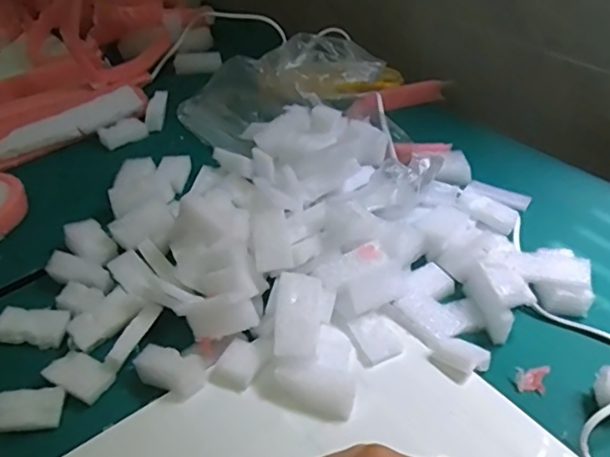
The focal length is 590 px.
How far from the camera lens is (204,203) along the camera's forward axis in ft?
1.647

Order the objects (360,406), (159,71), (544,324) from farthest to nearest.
(159,71) → (544,324) → (360,406)

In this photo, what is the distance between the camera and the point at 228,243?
1.514 feet

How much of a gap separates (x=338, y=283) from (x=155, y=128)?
0.365m

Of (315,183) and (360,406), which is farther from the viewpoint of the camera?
(315,183)

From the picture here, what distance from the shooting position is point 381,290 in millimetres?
471

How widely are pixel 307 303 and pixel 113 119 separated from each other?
400mm

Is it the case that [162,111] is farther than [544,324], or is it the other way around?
[162,111]

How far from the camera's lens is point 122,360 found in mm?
444

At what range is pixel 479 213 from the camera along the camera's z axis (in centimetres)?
54.4

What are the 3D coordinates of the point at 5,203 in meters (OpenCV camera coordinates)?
(-0.292, -0.025, 0.562)

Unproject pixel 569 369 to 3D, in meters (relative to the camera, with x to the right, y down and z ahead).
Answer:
(0.194, 0.104, 0.448)

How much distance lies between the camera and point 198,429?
1.714ft

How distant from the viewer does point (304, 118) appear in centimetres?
59.8

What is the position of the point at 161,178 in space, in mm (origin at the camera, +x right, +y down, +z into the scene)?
(-142, -49, 581)

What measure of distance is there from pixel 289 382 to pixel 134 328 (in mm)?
132

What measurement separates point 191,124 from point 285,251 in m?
0.316

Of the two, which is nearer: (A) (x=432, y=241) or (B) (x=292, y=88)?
(A) (x=432, y=241)

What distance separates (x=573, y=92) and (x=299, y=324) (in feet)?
1.710

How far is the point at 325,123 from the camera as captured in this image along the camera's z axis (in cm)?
58.7

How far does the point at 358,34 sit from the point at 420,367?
95.8cm

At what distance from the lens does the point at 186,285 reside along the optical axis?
0.472 metres

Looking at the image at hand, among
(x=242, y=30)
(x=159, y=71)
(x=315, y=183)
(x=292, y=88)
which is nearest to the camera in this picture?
(x=315, y=183)
